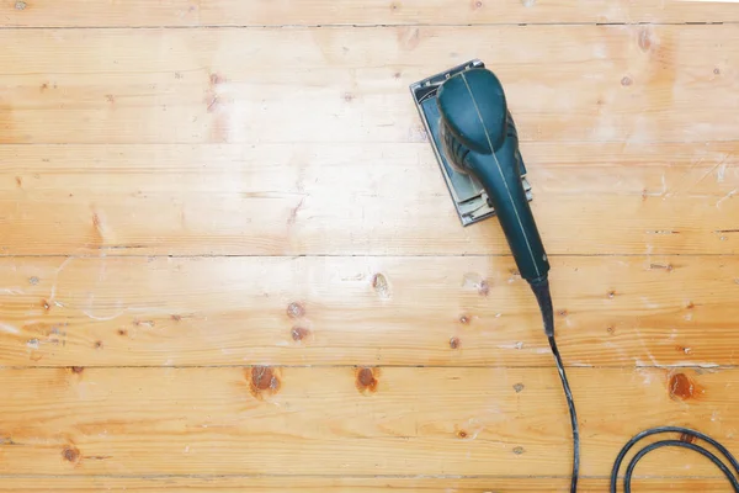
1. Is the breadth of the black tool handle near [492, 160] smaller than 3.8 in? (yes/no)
Yes.
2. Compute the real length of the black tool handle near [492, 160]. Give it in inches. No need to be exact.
11
